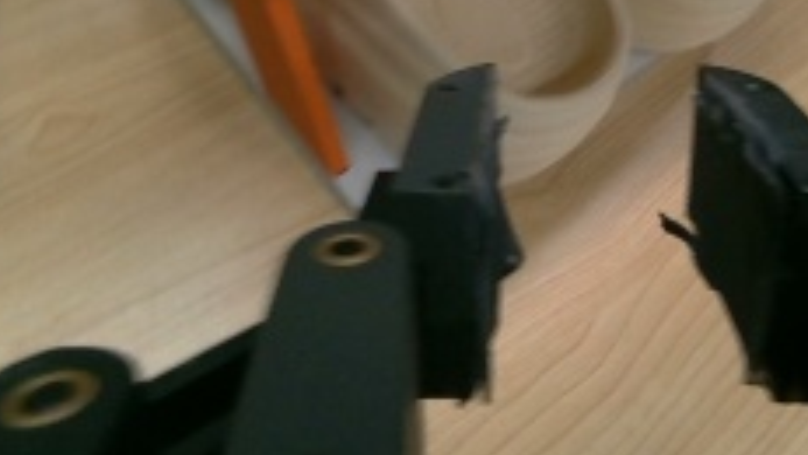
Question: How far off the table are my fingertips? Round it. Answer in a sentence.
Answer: The fingertips are 16 cm off the table.

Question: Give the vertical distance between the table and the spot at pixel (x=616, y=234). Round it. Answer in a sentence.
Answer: The spot at pixel (x=616, y=234) is 0 cm above the table.

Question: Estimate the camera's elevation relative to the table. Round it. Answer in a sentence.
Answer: The lens's height over the table is 25 cm.

